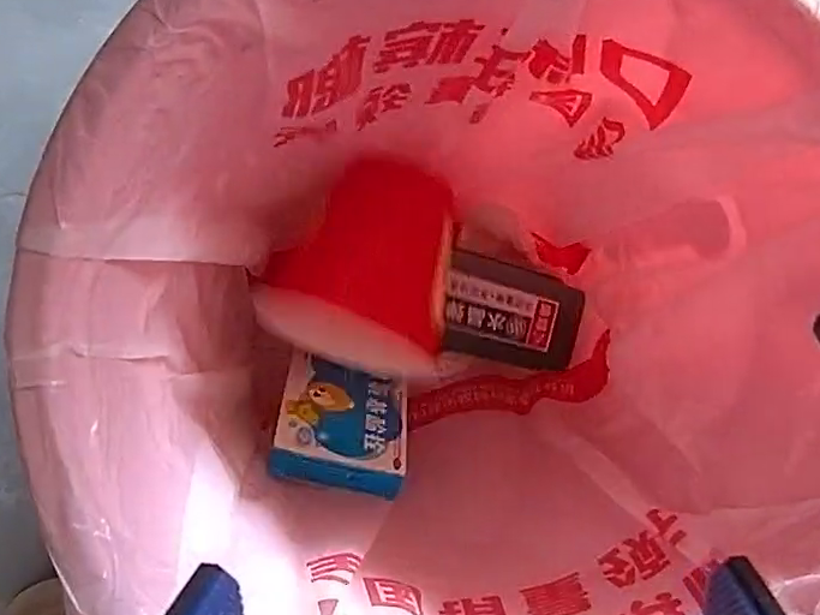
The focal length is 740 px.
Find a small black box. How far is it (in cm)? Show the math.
Location: (513, 320)
Edge pixels: (499, 360), (521, 265)
Size in the image = sqrt((521 - 499)^2 + (360 - 265)^2) = 98 px
Physical size ≈ 5.2 cm
Depth = focal length * physical size / size in the image = 740 * 5.2 / 98 = 39.3 cm
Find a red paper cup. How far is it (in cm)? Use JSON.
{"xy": [366, 266], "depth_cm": 31.3}
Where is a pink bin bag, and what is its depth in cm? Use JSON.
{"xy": [144, 380], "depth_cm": 19.9}
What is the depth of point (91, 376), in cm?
15.8
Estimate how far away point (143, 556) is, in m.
0.162
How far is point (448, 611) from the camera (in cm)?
27.5
